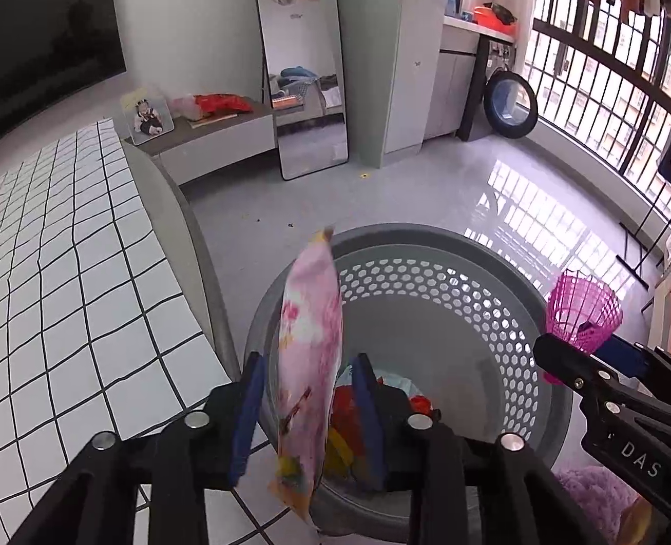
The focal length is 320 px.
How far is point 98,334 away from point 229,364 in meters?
0.101

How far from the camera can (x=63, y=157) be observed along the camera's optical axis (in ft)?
1.135

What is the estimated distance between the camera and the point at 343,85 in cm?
145.8

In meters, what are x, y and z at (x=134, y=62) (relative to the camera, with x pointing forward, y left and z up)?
(0.891, 0.805, 0.891)

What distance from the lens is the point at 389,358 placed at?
0.429 metres

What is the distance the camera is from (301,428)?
0.098m

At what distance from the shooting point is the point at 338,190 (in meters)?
1.526

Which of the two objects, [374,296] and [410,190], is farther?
[410,190]

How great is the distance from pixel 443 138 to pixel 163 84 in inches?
72.63

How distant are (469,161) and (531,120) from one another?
21.40 inches

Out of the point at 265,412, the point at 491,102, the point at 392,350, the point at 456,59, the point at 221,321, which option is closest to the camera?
the point at 265,412

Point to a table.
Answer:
(26, 271)

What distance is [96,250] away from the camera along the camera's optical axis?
219 millimetres

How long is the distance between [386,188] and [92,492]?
5.356 feet

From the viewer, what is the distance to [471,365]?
33.4cm

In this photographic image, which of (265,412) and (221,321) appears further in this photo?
(221,321)

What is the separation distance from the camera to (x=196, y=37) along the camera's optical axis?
988mm

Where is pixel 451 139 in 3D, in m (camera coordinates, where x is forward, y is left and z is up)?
(2.072, -0.870, 0.980)
